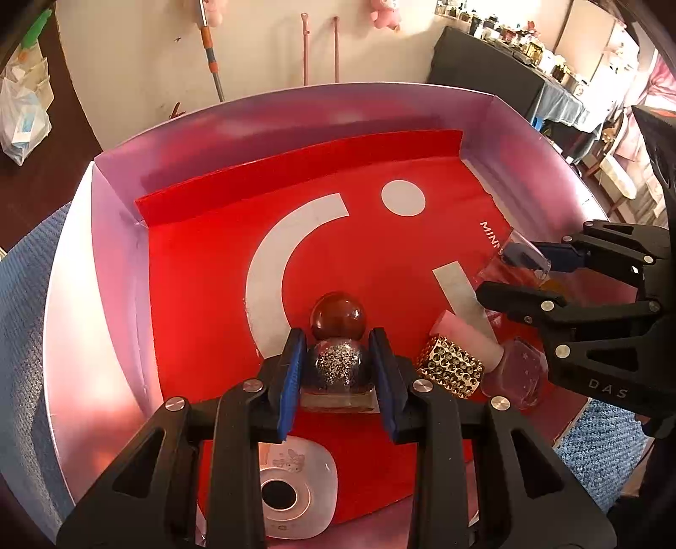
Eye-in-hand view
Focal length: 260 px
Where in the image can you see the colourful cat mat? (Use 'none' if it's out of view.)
none
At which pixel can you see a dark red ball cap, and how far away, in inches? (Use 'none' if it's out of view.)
(338, 317), 4.5 inches
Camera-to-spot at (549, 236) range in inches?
~6.4 inches
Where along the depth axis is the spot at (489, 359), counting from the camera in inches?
~4.4 inches
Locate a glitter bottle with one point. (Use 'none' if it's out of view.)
(338, 363)
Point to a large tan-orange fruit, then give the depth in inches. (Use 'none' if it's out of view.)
none
